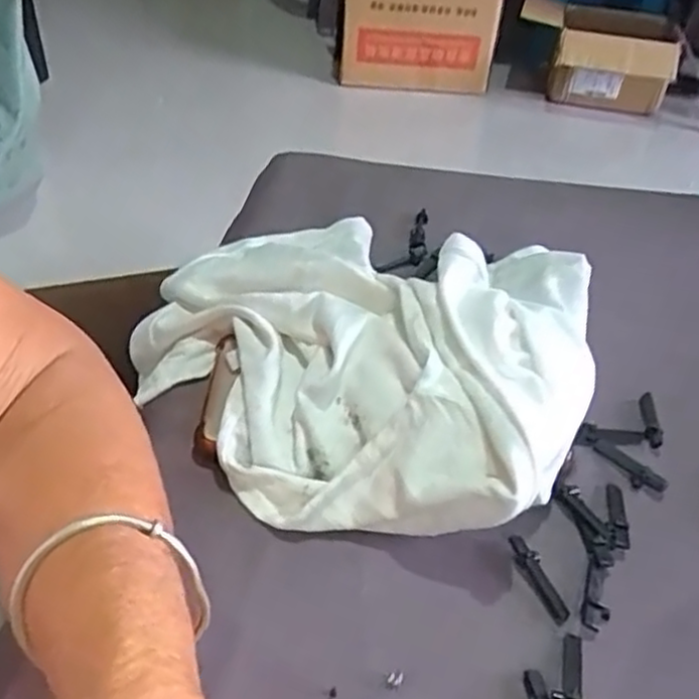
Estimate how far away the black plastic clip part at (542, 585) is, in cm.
28.1
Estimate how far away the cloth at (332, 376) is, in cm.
35.5
